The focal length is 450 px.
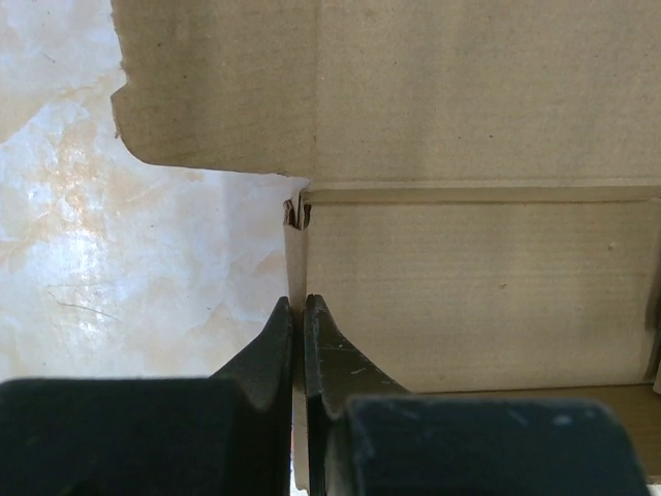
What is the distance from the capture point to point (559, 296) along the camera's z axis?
19.5 centimetres

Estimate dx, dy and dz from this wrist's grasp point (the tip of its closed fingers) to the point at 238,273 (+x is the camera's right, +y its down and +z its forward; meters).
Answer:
(-0.029, -0.009, 0.032)

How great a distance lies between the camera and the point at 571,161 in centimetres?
12.8

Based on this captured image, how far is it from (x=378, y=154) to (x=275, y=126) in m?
0.028

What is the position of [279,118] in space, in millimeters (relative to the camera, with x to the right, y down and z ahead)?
(-13, -33, 111)

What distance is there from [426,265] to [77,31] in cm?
15.7

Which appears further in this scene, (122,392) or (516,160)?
(516,160)

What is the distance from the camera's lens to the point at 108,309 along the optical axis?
178 millimetres

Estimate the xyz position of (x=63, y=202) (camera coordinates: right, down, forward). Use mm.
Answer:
(-104, -18, 166)

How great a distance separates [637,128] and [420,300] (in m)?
0.095

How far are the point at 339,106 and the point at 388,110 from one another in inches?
0.51

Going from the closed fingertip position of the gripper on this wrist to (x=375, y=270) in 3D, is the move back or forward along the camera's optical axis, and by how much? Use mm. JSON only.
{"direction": "forward", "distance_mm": 34}

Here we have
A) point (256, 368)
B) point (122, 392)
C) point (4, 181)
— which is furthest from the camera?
point (4, 181)

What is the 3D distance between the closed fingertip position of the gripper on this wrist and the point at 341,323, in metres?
0.042

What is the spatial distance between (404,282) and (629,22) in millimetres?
109

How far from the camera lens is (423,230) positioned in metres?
0.181

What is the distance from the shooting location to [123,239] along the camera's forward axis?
6.76 inches

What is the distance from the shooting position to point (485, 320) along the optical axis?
19.4cm

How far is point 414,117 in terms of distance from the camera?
4.65 inches

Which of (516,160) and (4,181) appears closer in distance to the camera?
(516,160)

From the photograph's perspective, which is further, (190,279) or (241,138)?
(190,279)

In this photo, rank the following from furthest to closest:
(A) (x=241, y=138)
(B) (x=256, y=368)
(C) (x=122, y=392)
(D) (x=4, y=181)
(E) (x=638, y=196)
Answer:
(E) (x=638, y=196) → (D) (x=4, y=181) → (A) (x=241, y=138) → (B) (x=256, y=368) → (C) (x=122, y=392)

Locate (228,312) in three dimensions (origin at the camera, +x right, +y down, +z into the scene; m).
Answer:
(-0.043, 0.027, 0.184)

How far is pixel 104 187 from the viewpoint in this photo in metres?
0.166

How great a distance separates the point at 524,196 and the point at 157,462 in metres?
0.175

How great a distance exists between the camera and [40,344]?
178 millimetres

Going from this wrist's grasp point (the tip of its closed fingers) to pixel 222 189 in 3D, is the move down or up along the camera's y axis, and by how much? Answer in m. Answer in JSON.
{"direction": "up", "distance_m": 0.042}
